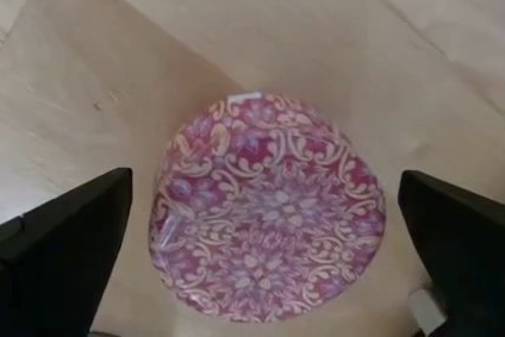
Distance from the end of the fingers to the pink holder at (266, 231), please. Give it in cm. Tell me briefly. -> Measured at the fingertips, my distance to the pink holder at (266, 231) is 1.4 cm.
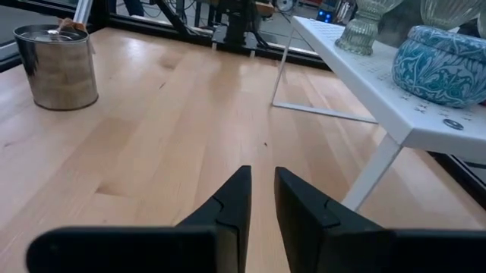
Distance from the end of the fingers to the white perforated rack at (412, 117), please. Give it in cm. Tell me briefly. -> Measured at the fingertips, my distance to the white perforated rack at (412, 117) is 8.9 cm.
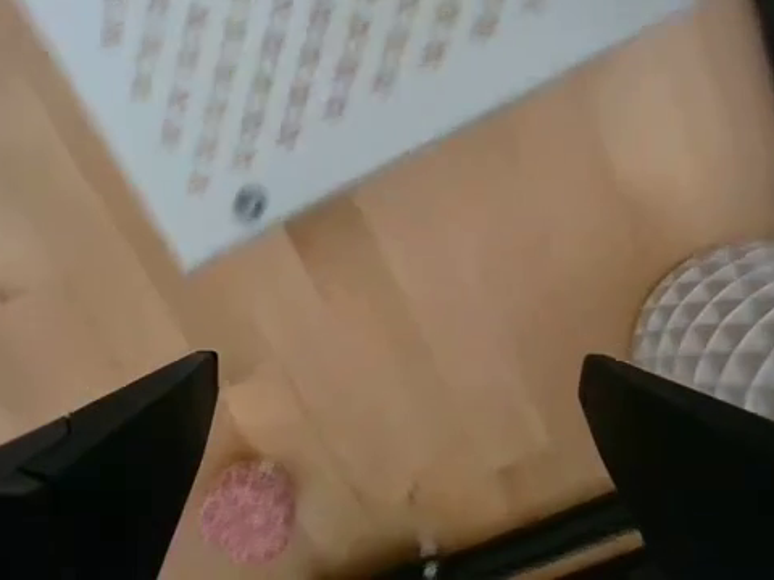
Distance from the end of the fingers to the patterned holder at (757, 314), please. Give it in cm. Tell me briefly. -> Measured at the fingertips, my distance to the patterned holder at (757, 314) is 22.4 cm.
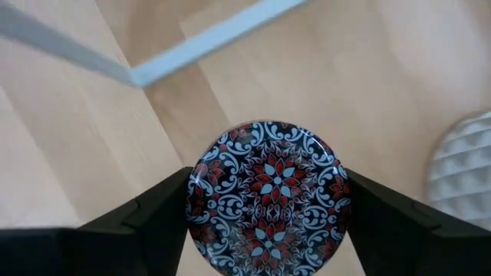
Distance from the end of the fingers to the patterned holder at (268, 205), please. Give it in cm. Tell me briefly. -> Measured at the fingertips, my distance to the patterned holder at (268, 205) is 2.2 cm.
